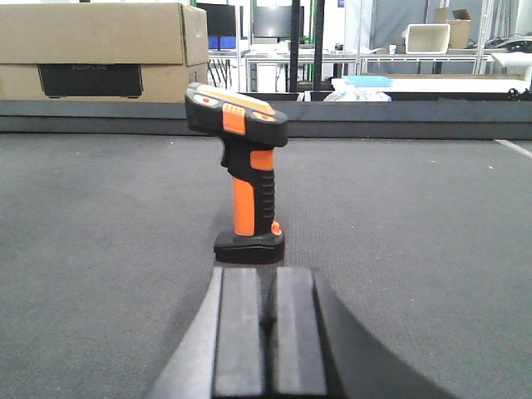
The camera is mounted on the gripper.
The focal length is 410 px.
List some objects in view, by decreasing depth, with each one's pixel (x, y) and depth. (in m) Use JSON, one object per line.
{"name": "brown cardboard box", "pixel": [84, 51], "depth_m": 0.969}
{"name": "orange black cordless screwdriver", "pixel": [249, 129], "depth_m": 0.388}

